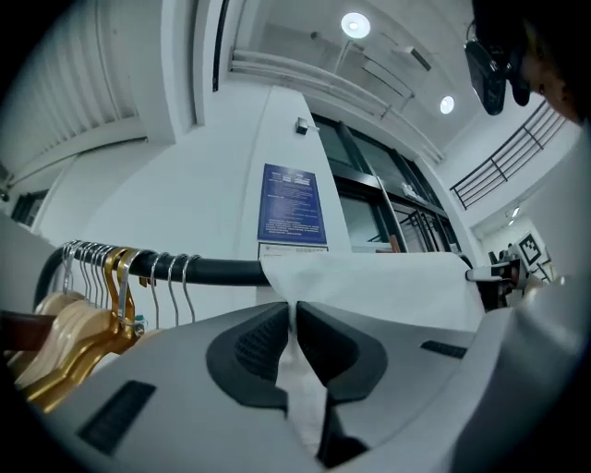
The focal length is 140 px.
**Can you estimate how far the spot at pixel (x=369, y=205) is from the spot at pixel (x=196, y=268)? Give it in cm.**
185 cm.

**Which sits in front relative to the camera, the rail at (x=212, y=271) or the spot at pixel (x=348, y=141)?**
The rail at (x=212, y=271).

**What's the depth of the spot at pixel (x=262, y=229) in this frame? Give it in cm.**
56 cm.

